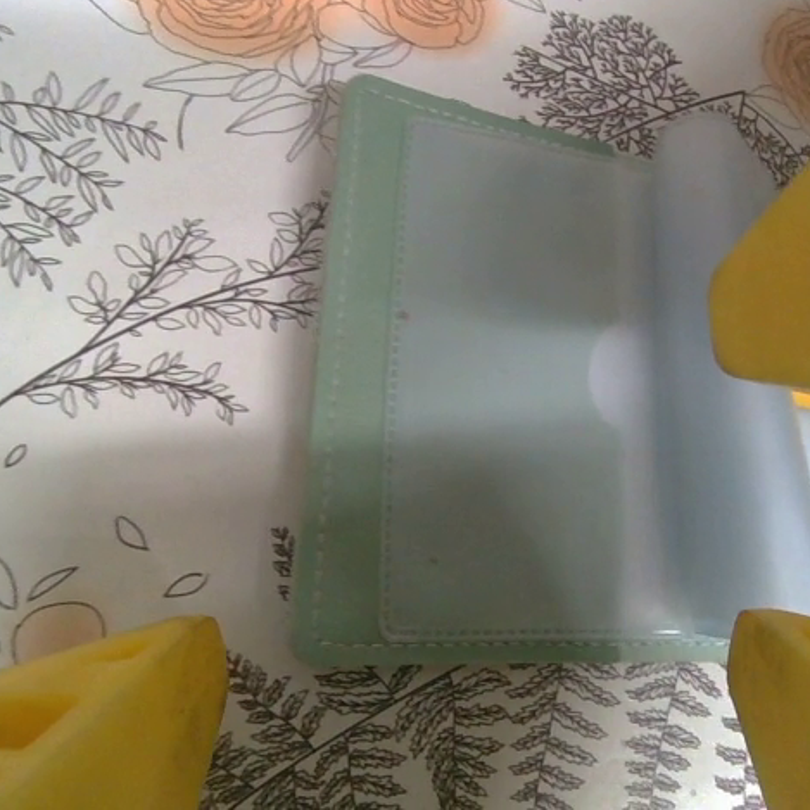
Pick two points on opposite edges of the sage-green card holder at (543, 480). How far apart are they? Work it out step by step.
True size ~ 10.5 cm
Edges: (653, 159), (653, 658)
Apparent size = 658 - 159 = 499 px
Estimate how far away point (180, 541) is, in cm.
11.1
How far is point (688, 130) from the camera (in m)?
0.150
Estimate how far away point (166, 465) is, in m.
0.113
